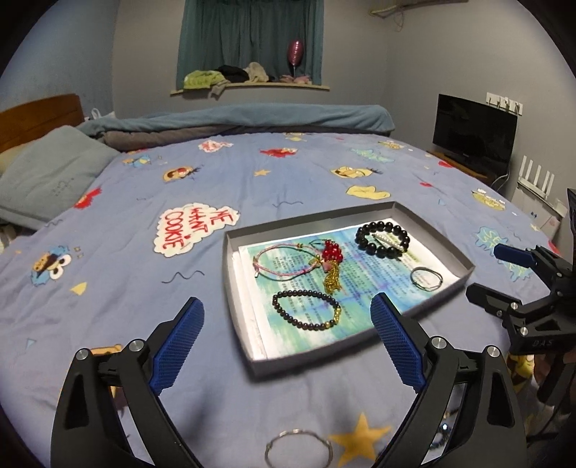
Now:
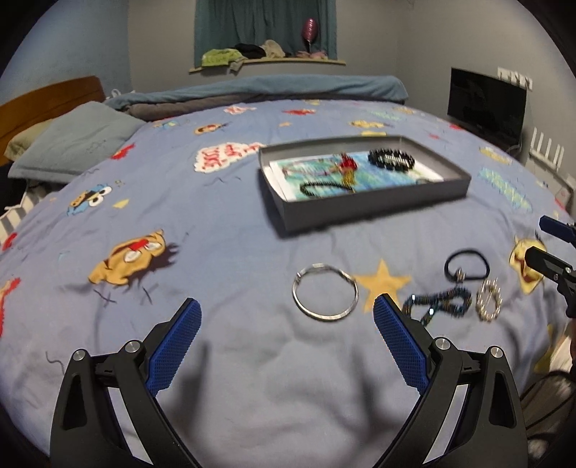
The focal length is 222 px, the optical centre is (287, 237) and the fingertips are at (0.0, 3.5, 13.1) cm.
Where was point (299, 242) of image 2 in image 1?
[271, 390]
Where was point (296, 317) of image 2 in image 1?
out of view
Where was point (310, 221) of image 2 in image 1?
[284, 369]
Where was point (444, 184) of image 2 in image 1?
[445, 290]
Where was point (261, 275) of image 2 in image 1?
[228, 437]
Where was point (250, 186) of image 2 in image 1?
[214, 288]
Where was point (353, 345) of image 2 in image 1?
out of view
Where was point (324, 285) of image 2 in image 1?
[297, 448]
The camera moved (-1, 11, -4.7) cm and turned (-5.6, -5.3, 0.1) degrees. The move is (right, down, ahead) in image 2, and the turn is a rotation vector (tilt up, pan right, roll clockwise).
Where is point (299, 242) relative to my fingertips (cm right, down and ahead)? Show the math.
In image 1: (271, 390)
Lens distortion: too large to triangulate
Depth ≈ 21.4 cm
Right of the camera = (x - centre x) * depth / focal length = (299 - 287) * 21.4 / 222 = 1.2 cm
Down from the camera = (y - centre y) * depth / focal length = (242 - 237) * 21.4 / 222 = 0.5 cm
Offset = (right, down, depth) - fingertips = (1.2, 0.5, 21.4) - (0.0, 3.5, 13.1) = (1.2, -3.0, 8.3) cm
Between the fingers? no
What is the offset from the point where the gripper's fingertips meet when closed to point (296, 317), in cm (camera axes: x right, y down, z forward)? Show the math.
In image 1: out of view, so can't triangulate
Depth ≈ 15.2 cm
Right of the camera ≈ 0.6 cm
Down from the camera ≈ 5.7 cm
Offset = (right, down, depth) - fingertips = (0.6, 5.7, 15.2) - (0.0, 3.5, 13.1) = (0.6, 2.2, 2.1) cm
Between the fingers? no
